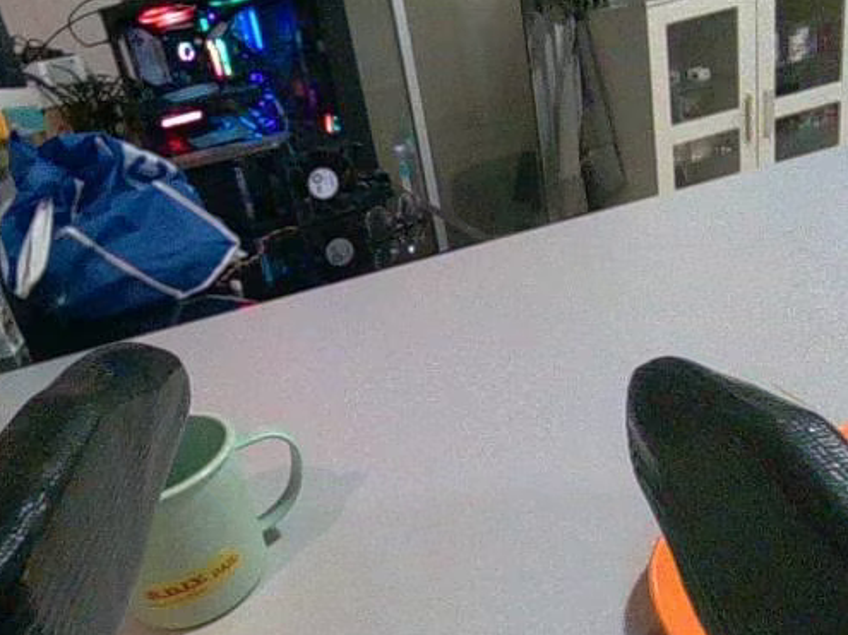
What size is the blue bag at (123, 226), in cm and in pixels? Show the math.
Real size ≈ 25.5 cm
Opposite edges: (0, 226), (225, 226)
Size in the image = 225 - 0 = 225 px
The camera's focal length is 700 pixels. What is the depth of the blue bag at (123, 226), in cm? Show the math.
Distance = focal length · real size / size in the image = 700 · 25.5 / 225 = 79.3 cm
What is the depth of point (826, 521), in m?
0.061
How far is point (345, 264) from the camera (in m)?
1.088
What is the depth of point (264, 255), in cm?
103.2
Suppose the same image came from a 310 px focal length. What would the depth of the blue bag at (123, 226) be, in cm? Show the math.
Distance = focal length · real size / size in the image = 310 · 25.5 / 225 = 35.1 cm
